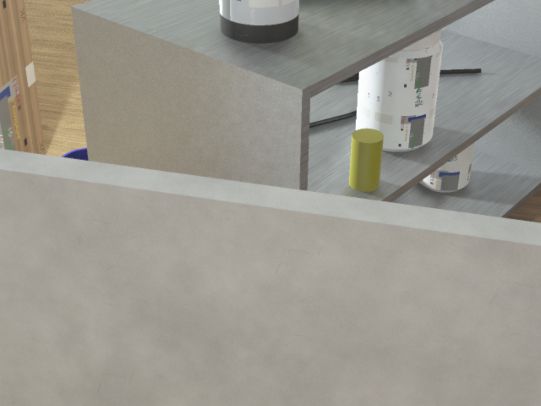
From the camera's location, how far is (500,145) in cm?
115.4

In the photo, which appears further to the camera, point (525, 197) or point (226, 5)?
point (525, 197)

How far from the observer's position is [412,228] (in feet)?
1.424

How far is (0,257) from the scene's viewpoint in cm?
51.0

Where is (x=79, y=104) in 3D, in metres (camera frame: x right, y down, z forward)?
(-0.573, -0.295, 2.743)

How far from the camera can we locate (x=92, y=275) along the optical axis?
1.641ft

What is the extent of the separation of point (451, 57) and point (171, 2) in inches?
16.14

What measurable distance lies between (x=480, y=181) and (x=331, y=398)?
0.663 m

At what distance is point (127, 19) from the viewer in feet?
2.460

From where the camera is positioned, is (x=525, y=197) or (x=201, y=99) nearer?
(x=201, y=99)

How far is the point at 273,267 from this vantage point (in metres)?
0.467

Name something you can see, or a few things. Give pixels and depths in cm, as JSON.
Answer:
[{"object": "cylinder", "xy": [366, 159], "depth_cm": 79.0}, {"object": "jar", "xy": [402, 95], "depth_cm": 83.1}]

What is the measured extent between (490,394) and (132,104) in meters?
0.421

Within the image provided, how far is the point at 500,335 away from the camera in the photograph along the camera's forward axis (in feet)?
1.488

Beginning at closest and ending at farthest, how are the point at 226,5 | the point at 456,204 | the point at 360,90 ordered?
1. the point at 226,5
2. the point at 360,90
3. the point at 456,204

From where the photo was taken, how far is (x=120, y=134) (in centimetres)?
80.3

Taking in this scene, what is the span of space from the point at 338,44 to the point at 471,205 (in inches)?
16.55

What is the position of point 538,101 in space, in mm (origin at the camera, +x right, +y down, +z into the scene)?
(324, -124, 1094)
